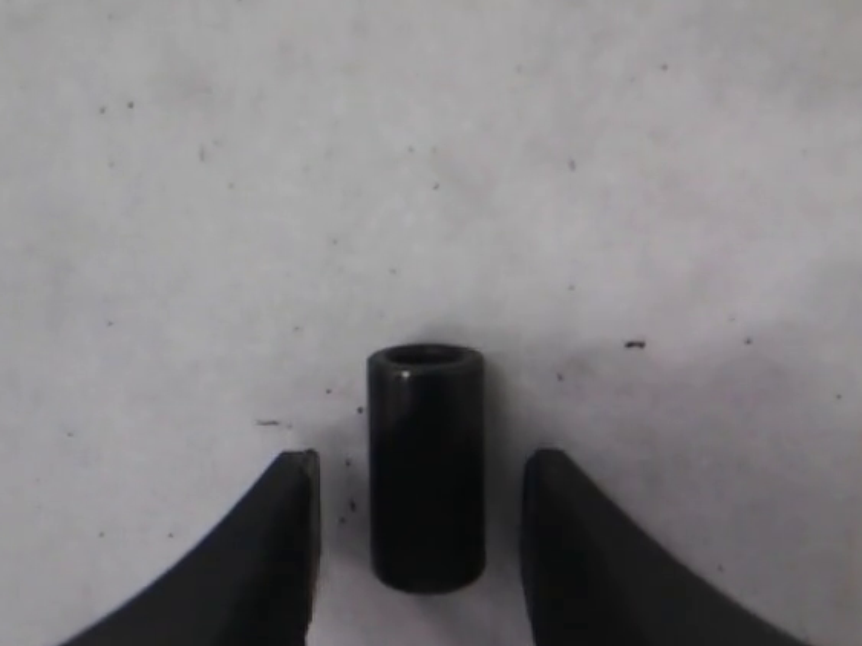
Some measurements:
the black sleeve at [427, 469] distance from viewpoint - 11cm
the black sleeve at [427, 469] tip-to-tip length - 4cm
